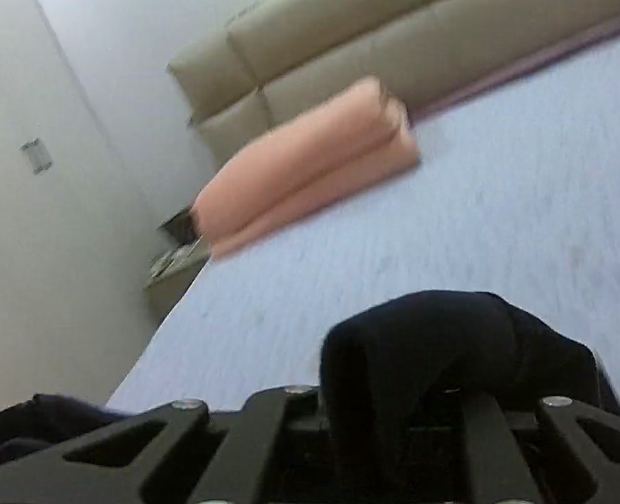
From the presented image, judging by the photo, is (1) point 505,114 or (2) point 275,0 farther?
(2) point 275,0

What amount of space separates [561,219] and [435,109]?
1.03 metres

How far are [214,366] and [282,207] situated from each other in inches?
23.95

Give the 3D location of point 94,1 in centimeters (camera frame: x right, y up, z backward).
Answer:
(-95.3, 105.2, -184.8)

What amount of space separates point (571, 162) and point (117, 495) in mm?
851

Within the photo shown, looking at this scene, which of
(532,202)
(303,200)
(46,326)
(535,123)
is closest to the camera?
(532,202)

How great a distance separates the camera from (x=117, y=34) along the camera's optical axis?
190.8cm

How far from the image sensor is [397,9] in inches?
62.17

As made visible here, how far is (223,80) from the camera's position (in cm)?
177.4

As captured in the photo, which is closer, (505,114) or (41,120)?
(505,114)

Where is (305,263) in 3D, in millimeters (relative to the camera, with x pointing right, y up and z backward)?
(-8, -23, -984)

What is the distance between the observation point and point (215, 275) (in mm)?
1238

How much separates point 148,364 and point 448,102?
1192 millimetres

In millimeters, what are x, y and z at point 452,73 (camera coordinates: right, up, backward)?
(468, 599, -1574)

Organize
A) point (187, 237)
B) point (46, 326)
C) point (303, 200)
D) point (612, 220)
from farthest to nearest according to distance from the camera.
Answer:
1. point (187, 237)
2. point (46, 326)
3. point (303, 200)
4. point (612, 220)

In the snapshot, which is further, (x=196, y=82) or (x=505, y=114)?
(x=196, y=82)

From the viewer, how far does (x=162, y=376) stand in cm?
85.3

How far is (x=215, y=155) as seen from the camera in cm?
191.3

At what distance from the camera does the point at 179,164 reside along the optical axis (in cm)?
212.9

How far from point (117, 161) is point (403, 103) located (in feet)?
4.15

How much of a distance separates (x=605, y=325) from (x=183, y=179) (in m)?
1.97

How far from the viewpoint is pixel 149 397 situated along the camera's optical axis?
811 mm

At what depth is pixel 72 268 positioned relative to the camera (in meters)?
1.72
